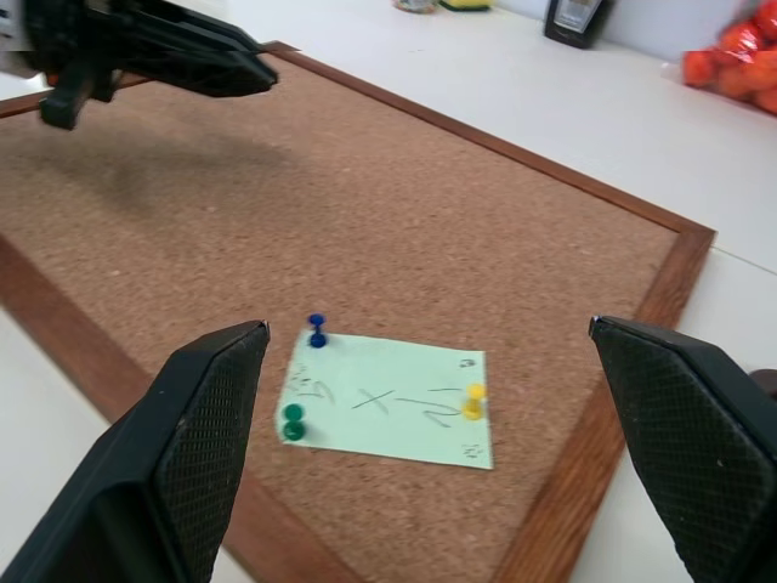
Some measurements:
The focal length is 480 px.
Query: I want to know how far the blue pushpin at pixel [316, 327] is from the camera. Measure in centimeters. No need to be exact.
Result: ~19 centimeters.
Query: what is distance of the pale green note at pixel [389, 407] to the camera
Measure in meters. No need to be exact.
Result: ~0.17 meters.
